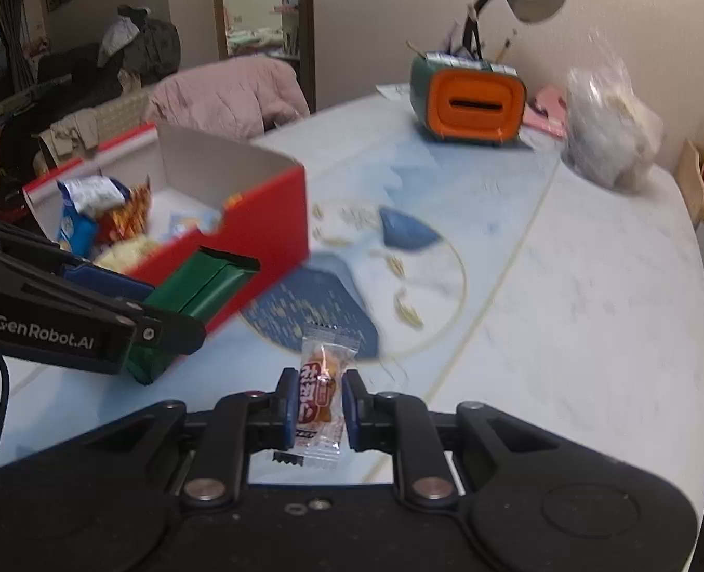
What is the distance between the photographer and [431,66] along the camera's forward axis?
0.566 meters

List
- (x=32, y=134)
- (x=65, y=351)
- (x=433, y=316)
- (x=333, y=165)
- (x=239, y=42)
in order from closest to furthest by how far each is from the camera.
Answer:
(x=65, y=351) < (x=433, y=316) < (x=333, y=165) < (x=32, y=134) < (x=239, y=42)

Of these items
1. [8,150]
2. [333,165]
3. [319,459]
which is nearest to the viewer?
[319,459]

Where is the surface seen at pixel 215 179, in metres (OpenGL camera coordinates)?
(-0.162, 0.129, -0.432)

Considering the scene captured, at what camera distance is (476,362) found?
0.314 m

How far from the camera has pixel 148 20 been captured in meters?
1.477

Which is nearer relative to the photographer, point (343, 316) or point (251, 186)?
point (343, 316)

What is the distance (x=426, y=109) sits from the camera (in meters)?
0.595

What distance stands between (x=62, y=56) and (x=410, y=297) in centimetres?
366.4

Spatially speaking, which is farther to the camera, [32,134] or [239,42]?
[239,42]

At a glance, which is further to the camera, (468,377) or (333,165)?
(333,165)

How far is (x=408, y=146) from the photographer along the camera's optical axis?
24.56 inches

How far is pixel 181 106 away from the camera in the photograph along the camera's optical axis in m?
1.018

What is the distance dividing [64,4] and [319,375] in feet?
12.855

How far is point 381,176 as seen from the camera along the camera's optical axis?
0.542 m

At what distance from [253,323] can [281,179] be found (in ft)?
0.424

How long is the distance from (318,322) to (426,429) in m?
0.267

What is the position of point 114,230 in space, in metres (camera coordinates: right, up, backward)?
(-0.261, 0.062, -0.366)

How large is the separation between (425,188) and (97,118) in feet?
5.450

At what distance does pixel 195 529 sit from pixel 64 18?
3983 mm

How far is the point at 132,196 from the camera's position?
1.268 feet

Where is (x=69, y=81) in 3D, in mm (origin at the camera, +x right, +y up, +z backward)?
(-1620, 1214, -1567)

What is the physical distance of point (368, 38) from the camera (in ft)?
3.570
